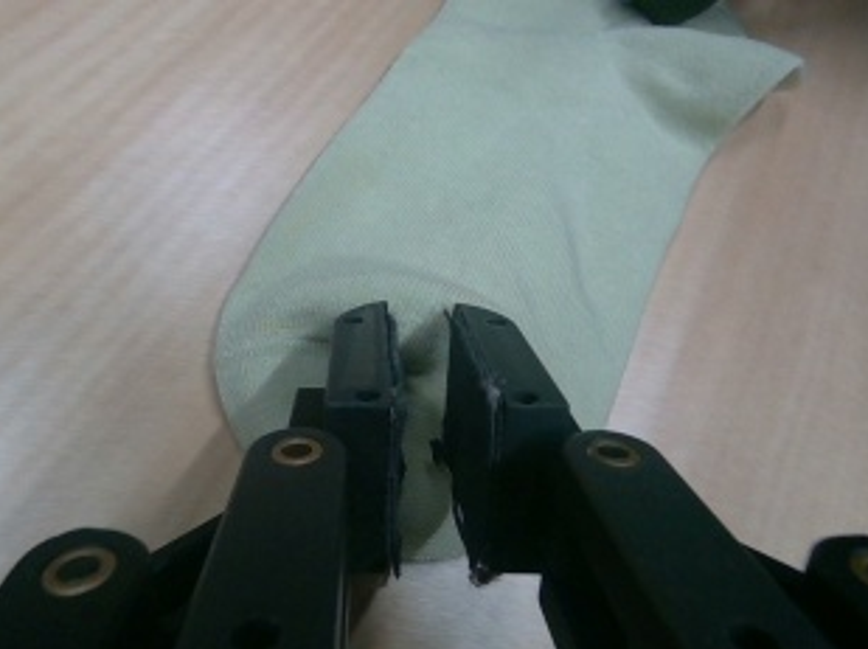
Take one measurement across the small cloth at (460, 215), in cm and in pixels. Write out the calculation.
Actual size ≈ 7.5 cm
Endpoints: (337, 135), (635, 330)
Size in the image = √((635 - 337)² + (330 - 135)²) = 356 px
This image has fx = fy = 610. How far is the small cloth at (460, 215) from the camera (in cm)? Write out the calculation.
Depth = focal length · actual size / size in the image = 610 · 7.5 / 356 = 12.9 cm
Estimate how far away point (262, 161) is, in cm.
12.9
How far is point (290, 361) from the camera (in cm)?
9.6
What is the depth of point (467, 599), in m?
0.10
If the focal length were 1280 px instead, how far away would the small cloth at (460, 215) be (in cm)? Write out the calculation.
Depth = focal length · actual size / size in the image = 1280 · 7.5 / 356 = 27.0 cm
